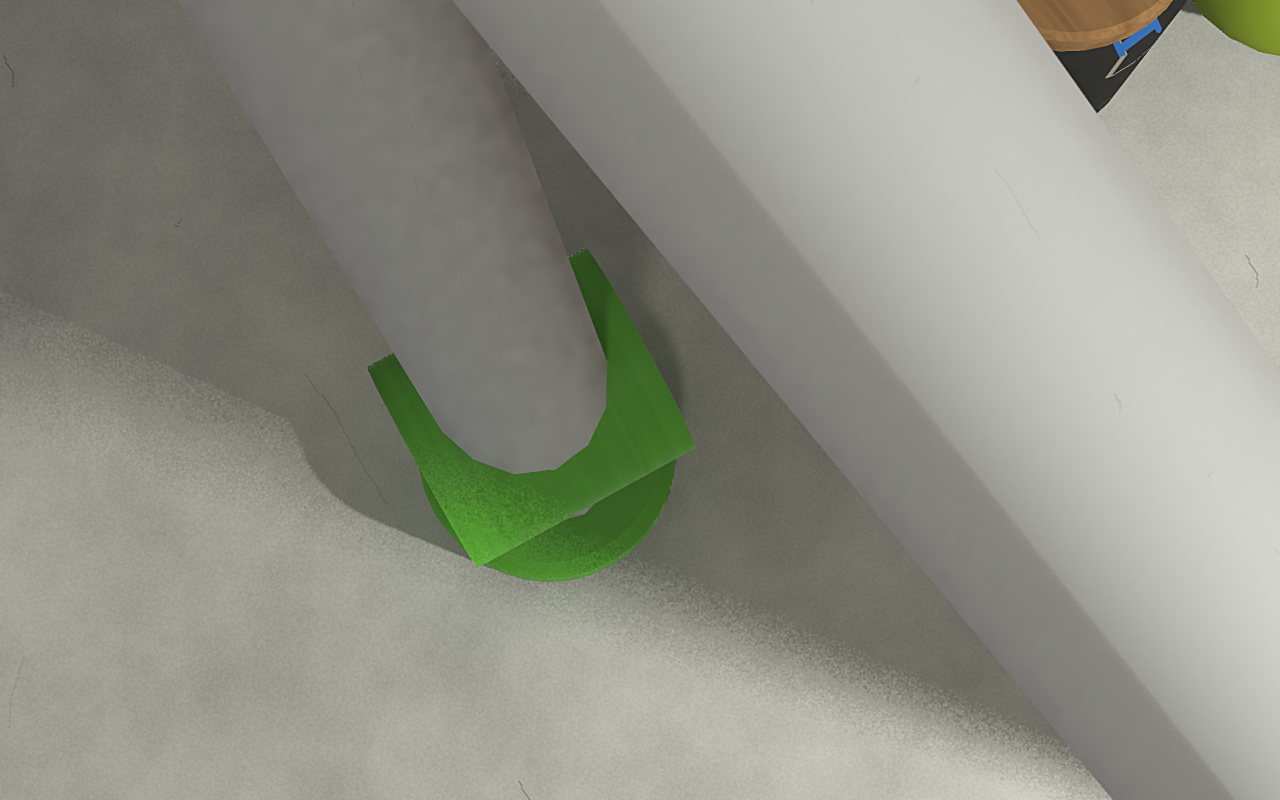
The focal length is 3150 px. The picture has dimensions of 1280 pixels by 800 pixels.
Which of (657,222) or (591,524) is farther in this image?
(591,524)

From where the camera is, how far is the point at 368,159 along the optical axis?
0.500 metres

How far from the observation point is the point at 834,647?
87.8cm

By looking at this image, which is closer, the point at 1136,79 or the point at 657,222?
the point at 657,222

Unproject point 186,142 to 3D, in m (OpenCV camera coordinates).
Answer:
(-0.128, -0.073, 0.892)

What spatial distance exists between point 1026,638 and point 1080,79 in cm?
50.2

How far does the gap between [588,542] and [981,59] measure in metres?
0.571

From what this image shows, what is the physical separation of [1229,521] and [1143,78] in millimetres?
606

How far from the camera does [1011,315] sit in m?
0.287

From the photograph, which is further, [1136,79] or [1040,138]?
[1136,79]

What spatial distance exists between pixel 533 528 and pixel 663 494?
0.428 feet

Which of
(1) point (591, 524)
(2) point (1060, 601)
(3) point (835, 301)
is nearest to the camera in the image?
(3) point (835, 301)

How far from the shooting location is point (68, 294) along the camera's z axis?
888mm

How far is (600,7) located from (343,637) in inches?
24.60

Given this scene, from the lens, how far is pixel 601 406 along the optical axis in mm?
704

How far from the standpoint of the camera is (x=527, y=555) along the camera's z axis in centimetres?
84.6

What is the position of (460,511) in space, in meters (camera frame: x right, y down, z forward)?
(-0.040, 0.025, 0.708)

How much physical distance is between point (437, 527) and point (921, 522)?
58.4cm

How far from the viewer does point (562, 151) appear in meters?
0.892

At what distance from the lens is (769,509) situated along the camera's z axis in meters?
0.882

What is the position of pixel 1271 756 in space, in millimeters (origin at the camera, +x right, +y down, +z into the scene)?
(63, 36, 316)

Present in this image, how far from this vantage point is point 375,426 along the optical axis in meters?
0.884

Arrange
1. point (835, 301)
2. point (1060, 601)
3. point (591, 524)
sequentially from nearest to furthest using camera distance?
point (835, 301), point (1060, 601), point (591, 524)
